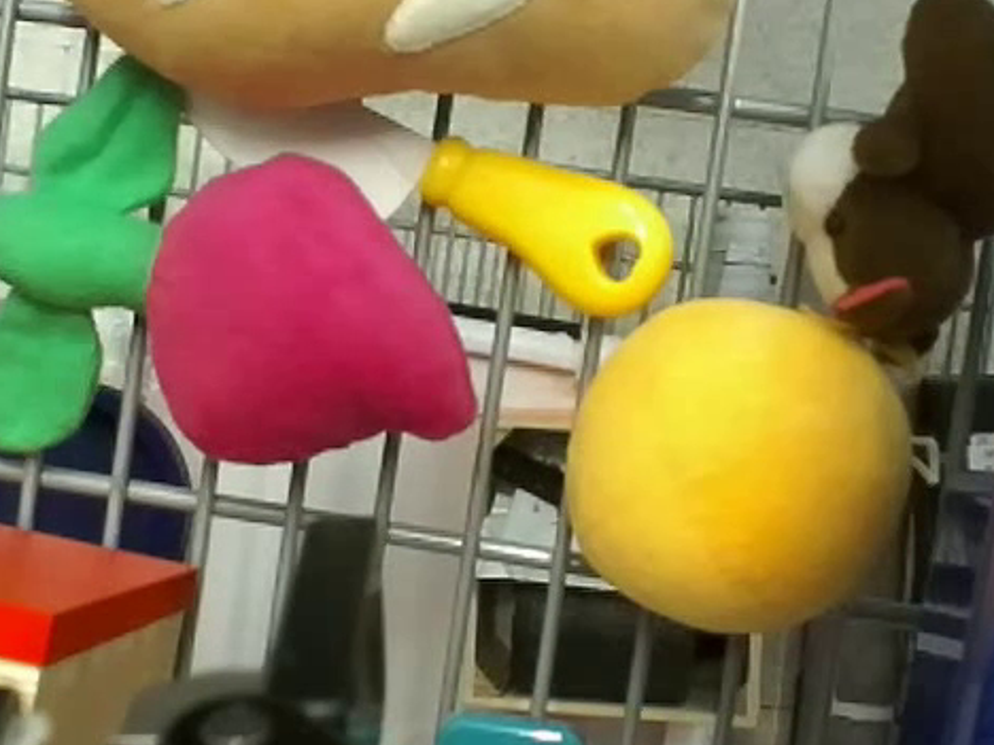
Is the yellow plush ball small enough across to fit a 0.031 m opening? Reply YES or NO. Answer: NO
